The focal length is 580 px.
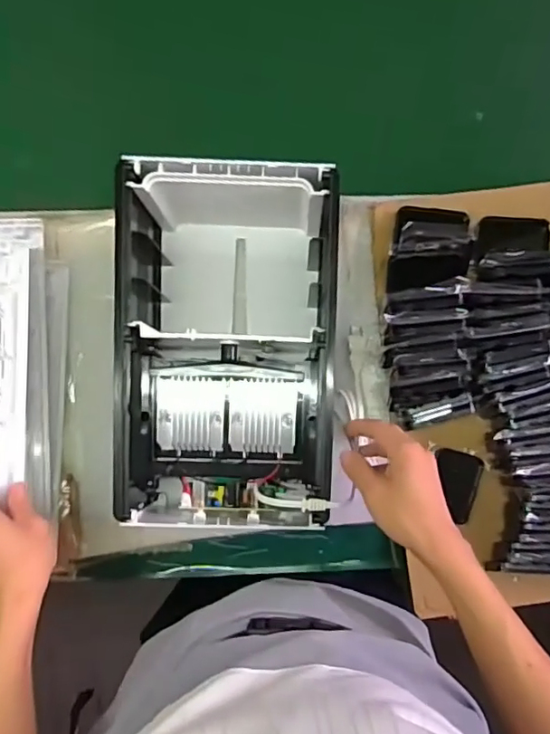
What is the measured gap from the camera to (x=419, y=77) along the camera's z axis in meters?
0.92

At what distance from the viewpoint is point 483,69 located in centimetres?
87.2

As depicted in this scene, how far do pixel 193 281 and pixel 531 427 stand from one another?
1.383 ft

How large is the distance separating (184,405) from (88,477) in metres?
0.20

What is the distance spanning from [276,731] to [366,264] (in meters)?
0.54

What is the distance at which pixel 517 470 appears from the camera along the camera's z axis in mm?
621

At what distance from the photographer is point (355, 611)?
0.48 metres

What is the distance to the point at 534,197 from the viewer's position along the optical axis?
70.2 cm

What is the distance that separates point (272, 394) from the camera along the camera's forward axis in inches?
23.43

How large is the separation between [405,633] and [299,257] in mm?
426

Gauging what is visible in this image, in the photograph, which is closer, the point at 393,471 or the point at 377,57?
the point at 393,471

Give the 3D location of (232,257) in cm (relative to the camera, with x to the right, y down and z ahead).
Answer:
(-4.7, -12.4, 71.5)

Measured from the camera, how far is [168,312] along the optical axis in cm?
71.6

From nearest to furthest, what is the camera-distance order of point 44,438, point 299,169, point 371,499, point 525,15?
point 371,499 → point 299,169 → point 44,438 → point 525,15

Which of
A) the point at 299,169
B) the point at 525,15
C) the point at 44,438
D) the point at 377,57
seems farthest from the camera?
the point at 377,57

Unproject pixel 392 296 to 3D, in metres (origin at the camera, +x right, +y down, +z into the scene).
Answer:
(0.129, -0.075, 0.648)

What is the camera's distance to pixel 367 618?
0.48m

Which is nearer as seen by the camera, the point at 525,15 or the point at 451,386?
the point at 451,386

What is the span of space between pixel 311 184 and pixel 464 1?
19.58 inches

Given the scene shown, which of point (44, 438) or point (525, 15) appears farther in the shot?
point (525, 15)

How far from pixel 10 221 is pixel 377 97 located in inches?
22.76

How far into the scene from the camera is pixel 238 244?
0.71 metres

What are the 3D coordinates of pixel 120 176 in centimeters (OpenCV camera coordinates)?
(-14.2, -17.3, 58.8)
